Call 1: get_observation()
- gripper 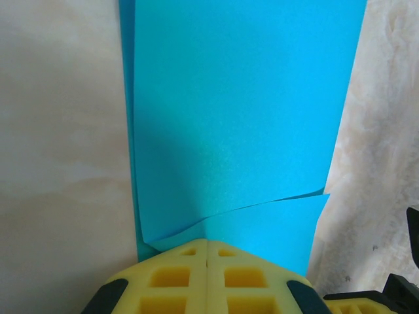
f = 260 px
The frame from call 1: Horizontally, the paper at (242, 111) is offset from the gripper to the right.
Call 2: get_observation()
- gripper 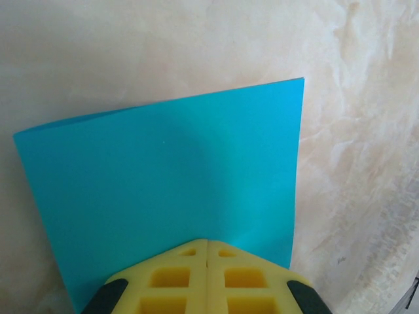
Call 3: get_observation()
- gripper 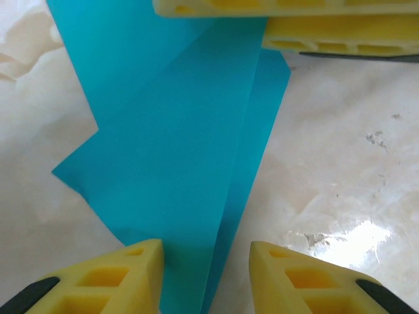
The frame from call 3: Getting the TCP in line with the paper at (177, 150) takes 1 in left and 1 in up.
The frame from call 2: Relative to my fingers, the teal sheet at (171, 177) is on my left.
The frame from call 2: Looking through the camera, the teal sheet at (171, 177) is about 3 in away.
